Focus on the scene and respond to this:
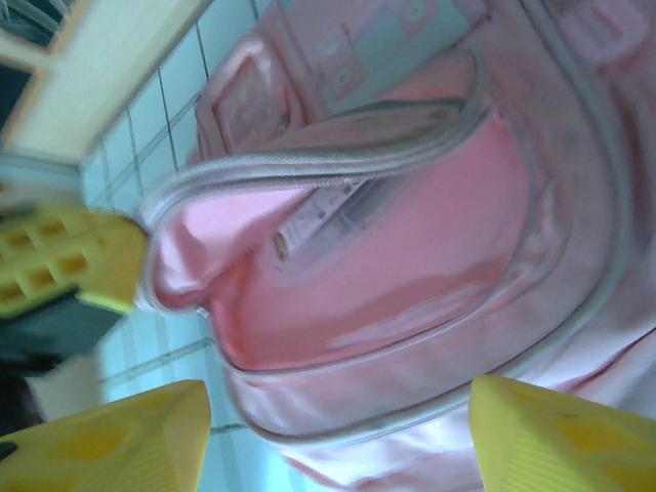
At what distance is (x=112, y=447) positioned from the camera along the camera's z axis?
0.215 feet

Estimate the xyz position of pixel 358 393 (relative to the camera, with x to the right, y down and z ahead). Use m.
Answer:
(0.015, 0.068, 0.193)

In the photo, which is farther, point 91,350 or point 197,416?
point 91,350

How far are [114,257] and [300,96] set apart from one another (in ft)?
0.635

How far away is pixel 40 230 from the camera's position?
0.550 ft

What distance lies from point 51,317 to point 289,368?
4.49 inches

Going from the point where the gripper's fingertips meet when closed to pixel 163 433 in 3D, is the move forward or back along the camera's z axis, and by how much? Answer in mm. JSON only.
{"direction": "back", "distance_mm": 21}

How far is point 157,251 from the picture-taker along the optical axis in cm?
19.2

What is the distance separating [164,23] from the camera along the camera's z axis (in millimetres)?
549

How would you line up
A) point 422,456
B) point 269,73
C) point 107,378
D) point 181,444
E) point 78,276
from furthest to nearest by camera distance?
point 107,378, point 269,73, point 422,456, point 78,276, point 181,444

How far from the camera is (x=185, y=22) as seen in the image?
54.7cm

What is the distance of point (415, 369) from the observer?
0.596 ft

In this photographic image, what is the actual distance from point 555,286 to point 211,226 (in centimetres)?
16.6

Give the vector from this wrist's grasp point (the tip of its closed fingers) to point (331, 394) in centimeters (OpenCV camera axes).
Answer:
(0.0, 3.7, 10.8)

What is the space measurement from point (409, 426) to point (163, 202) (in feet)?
0.475

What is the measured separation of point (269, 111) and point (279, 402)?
8.92 inches

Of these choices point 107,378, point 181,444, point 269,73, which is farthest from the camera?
point 107,378

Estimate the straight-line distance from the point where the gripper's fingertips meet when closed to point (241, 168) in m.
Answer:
0.094

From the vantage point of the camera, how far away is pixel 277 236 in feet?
0.864

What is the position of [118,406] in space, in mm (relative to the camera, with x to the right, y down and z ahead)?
(-40, 30, 77)

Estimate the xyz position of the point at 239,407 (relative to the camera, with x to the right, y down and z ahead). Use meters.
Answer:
(-0.056, 0.099, 0.254)

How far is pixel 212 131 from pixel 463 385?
314mm

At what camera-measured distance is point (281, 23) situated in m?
0.325

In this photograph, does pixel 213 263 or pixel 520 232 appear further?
pixel 213 263

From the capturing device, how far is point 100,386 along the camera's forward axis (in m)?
0.662

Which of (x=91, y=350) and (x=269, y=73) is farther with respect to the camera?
(x=269, y=73)

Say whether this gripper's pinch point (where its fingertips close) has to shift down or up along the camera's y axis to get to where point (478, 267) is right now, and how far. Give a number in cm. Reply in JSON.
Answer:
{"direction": "up", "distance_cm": 2.7}
